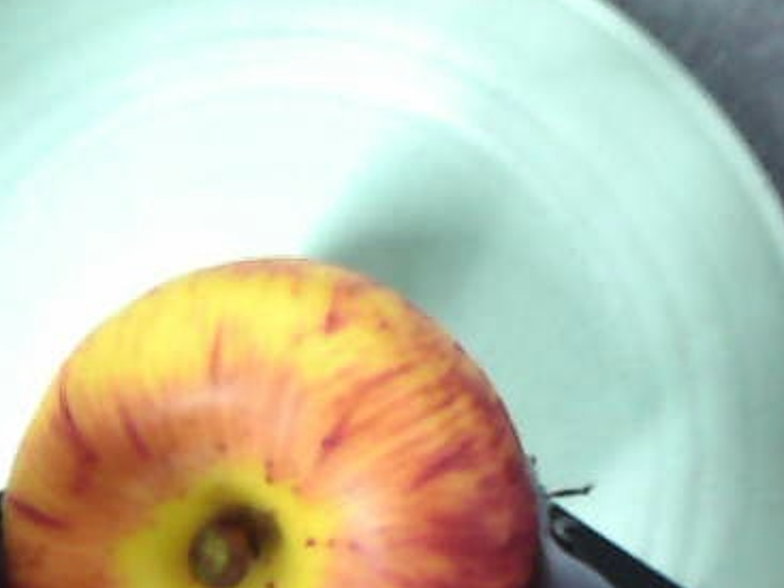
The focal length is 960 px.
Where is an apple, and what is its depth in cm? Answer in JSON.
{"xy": [272, 492], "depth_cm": 11.4}
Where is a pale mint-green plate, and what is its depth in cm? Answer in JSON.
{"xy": [182, 88], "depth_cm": 19.5}
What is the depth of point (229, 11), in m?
0.189
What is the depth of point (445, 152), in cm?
18.8
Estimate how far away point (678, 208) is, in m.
0.173
